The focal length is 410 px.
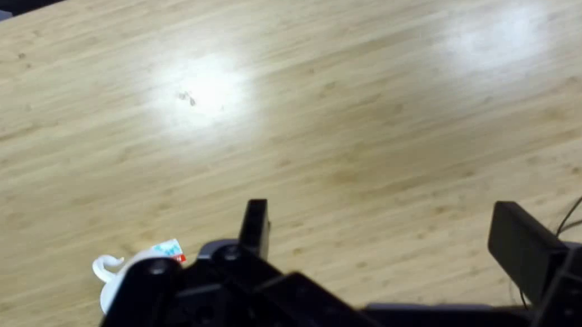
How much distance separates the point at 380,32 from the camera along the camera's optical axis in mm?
508

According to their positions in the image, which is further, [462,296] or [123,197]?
[462,296]

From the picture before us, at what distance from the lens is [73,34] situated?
50.5 cm

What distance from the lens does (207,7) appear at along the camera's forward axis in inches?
19.70

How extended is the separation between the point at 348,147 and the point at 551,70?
0.276m

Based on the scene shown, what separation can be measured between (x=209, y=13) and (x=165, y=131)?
156 millimetres

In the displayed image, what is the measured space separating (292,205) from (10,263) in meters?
0.388

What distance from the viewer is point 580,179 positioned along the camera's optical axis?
0.551 metres

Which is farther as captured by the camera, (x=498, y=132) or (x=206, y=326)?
(x=498, y=132)

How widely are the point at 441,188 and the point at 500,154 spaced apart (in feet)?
0.291

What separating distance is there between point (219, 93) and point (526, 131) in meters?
0.405

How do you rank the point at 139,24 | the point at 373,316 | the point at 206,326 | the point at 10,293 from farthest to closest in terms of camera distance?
the point at 10,293
the point at 139,24
the point at 206,326
the point at 373,316

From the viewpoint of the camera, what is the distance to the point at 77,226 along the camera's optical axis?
0.559m

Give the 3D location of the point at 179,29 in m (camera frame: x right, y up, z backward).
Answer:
(-0.135, 0.163, -0.506)

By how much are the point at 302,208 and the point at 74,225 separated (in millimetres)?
304

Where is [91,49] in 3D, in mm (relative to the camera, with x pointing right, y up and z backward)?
(-242, 139, -510)

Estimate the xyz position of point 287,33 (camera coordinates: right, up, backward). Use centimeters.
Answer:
(-0.5, 16.0, -50.8)

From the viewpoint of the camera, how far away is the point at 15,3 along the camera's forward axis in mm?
1191

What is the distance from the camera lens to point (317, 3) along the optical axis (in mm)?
500

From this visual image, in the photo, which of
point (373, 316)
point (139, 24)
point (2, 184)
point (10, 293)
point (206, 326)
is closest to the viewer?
point (373, 316)

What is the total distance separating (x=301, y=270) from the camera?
582 mm

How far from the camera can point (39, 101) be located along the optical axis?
0.521 metres

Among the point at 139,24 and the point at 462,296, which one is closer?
the point at 139,24
